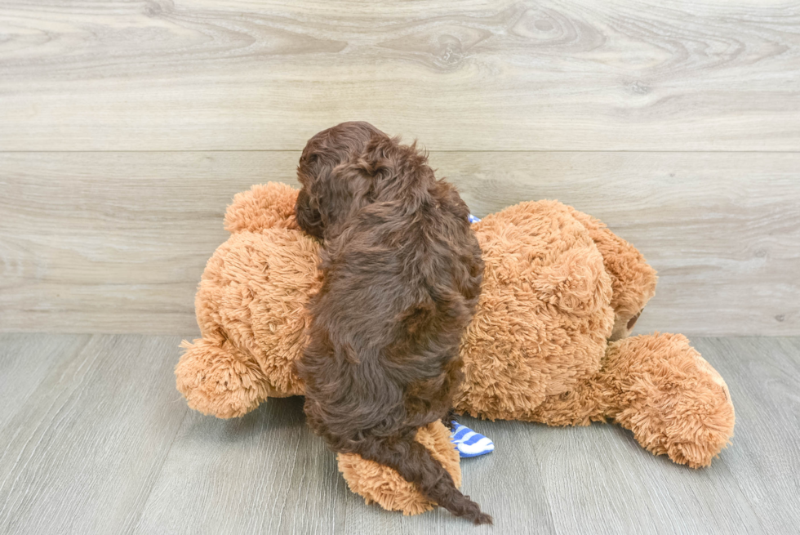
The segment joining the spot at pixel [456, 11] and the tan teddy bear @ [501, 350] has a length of 13.5 inches.
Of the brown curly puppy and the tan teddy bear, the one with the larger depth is the tan teddy bear.
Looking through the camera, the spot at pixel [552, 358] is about 27.6 inches away.
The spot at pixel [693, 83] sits 31.2 inches from the camera.
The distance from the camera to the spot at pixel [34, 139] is 32.9 inches.
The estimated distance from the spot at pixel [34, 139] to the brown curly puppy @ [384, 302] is 19.1 inches.
